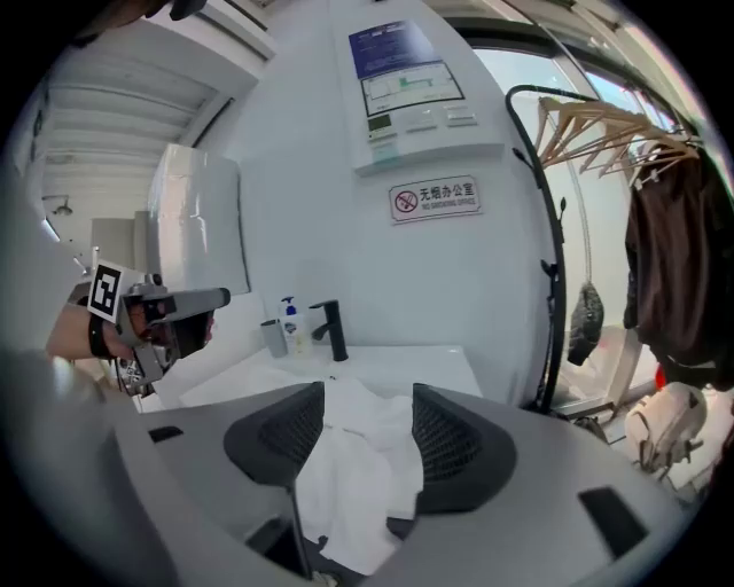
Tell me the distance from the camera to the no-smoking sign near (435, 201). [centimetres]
Roughly 42.1 centimeters from the viewpoint.

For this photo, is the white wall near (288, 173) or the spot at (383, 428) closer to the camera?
The spot at (383, 428), I think.

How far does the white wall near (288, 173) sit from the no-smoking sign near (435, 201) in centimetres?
They're about 54.6 centimeters apart.

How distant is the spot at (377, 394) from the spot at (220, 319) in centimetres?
Best guess: 58.4 centimeters.

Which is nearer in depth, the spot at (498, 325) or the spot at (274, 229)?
Looks like the spot at (498, 325).

